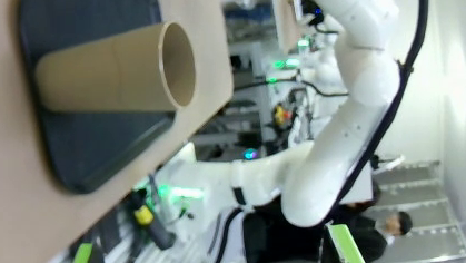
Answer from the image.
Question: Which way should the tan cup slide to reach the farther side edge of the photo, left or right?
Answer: right

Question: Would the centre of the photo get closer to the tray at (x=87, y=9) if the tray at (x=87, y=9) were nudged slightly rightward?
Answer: yes

